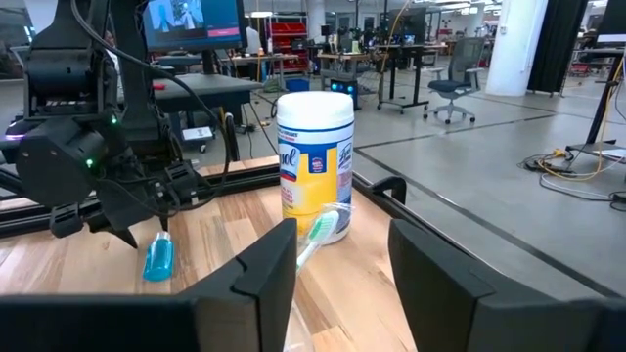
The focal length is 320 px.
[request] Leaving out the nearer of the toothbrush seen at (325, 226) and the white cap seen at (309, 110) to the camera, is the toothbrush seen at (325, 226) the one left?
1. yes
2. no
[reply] 2. no
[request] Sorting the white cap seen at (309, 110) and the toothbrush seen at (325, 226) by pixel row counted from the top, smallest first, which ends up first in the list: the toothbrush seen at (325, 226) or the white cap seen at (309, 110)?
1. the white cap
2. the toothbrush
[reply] 1. the white cap
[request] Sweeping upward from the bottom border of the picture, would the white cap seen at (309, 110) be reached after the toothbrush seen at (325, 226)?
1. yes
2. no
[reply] 1. yes
